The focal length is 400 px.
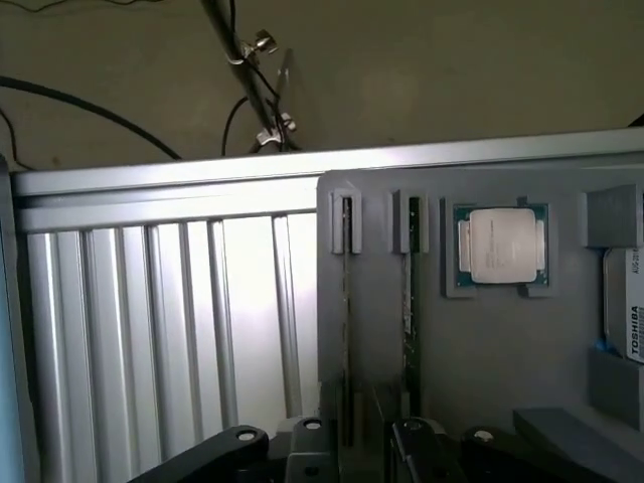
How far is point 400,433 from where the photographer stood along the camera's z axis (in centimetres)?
10.2

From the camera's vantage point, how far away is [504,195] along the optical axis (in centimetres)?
23.1

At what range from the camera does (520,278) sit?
223 mm

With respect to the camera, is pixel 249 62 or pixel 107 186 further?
pixel 249 62

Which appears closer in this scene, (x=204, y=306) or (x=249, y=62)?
(x=204, y=306)

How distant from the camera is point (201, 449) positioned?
3.59 inches

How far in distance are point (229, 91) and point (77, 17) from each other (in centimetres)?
46.3

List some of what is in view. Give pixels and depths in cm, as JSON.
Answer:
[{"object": "flat grey tray", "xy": [483, 352], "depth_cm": 23.5}, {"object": "square silver processor chip", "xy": [499, 248], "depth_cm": 22.3}]

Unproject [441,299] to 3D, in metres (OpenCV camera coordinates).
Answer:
(0.071, 0.032, 0.234)

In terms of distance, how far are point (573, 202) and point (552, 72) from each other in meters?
1.077

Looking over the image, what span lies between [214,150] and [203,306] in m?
0.889

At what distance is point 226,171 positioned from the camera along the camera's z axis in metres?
0.242

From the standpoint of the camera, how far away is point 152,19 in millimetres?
1065

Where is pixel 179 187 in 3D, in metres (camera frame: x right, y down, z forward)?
(-0.087, -0.036, 0.243)

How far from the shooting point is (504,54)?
3.553 feet

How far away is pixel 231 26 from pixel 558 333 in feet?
1.141

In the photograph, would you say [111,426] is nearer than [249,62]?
Yes

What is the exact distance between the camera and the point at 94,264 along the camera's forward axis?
242mm
